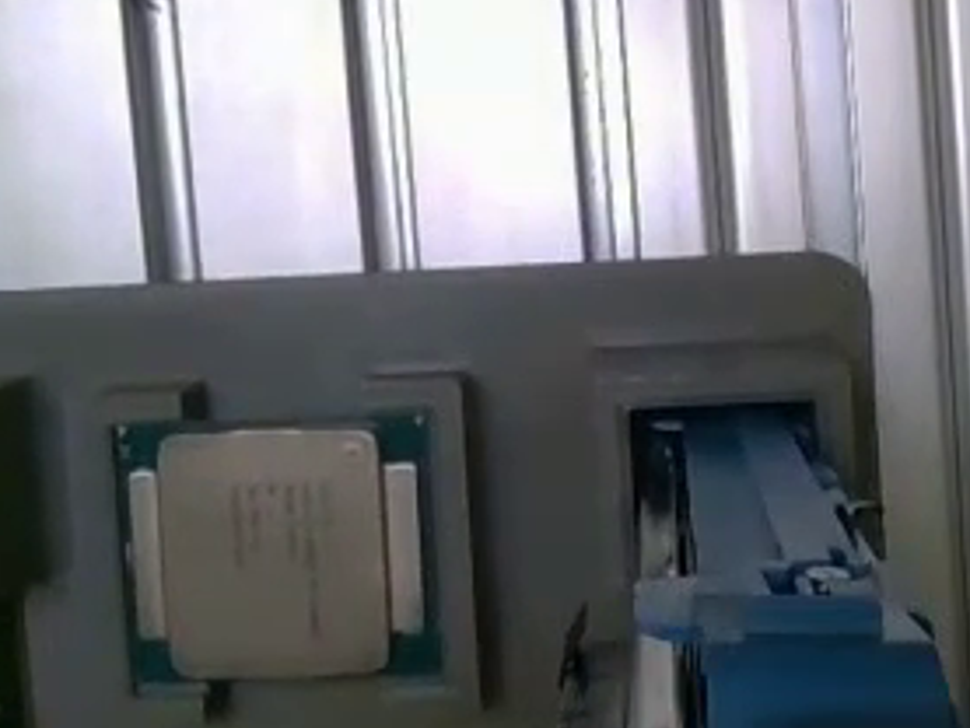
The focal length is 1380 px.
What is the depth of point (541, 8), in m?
0.244
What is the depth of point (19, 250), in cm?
24.6
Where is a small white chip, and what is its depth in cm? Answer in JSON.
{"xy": [271, 516], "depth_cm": 22.6}
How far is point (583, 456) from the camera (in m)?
0.238
